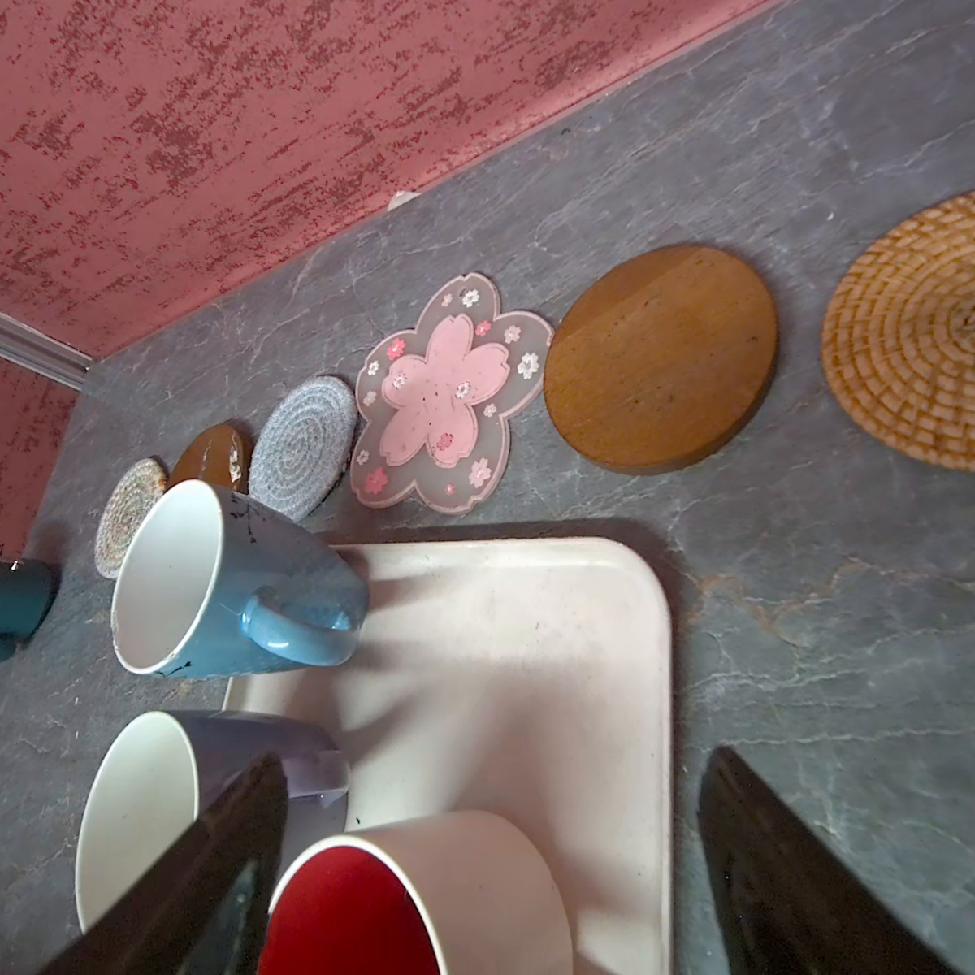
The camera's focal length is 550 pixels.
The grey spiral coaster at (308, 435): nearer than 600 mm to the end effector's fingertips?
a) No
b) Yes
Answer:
b
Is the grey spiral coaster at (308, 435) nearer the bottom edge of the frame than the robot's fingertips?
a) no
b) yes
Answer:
a
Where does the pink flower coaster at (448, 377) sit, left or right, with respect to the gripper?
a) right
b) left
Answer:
b
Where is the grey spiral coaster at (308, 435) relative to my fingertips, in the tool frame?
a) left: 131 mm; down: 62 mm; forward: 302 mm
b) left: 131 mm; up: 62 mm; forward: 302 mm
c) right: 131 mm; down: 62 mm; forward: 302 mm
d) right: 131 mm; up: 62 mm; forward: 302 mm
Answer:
a
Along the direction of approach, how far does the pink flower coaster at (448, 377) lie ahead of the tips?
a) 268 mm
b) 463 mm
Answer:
a
